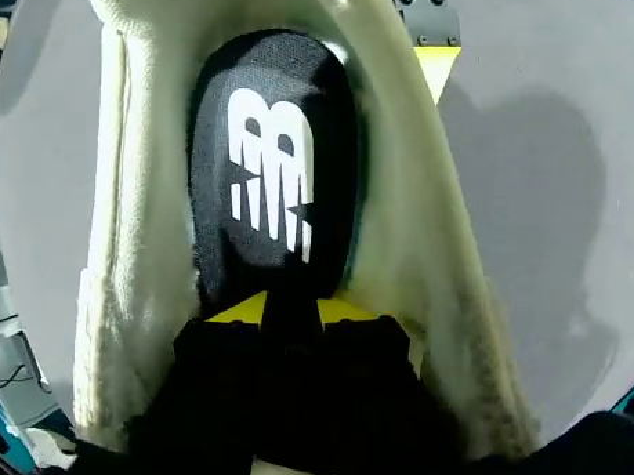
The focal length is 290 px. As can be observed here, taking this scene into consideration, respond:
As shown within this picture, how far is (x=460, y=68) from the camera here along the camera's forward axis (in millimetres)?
112

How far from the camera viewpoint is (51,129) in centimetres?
14.3

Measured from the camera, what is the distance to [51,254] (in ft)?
0.530

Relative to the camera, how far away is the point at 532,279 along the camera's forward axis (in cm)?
12.7

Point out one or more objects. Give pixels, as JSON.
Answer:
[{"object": "black insole", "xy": [270, 173]}]

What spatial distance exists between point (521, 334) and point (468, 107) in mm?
129

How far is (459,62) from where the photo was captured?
0.366ft

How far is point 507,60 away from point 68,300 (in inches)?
13.15

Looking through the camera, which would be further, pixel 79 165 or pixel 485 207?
pixel 79 165

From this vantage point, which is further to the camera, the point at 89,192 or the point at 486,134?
the point at 89,192

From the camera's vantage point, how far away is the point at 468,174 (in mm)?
122

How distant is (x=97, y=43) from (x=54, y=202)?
0.123 meters

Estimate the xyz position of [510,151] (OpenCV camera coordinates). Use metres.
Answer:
(0.097, -0.037, 0.117)

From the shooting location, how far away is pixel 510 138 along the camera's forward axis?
0.380 feet

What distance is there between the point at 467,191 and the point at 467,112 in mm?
37

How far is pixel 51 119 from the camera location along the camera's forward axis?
141 mm

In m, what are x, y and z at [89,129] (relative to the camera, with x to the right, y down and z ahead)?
(-0.149, -0.065, 0.138)
